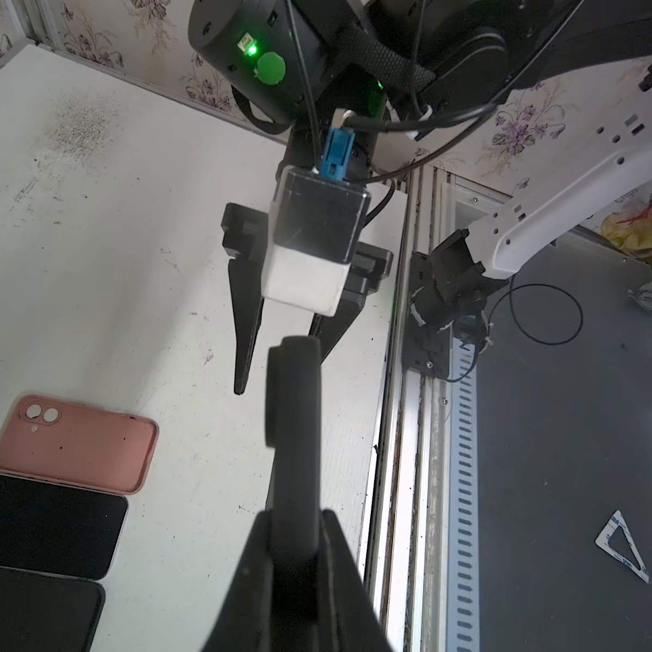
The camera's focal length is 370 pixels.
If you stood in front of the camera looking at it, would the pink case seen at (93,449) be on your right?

yes

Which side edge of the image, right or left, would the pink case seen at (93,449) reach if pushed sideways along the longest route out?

right

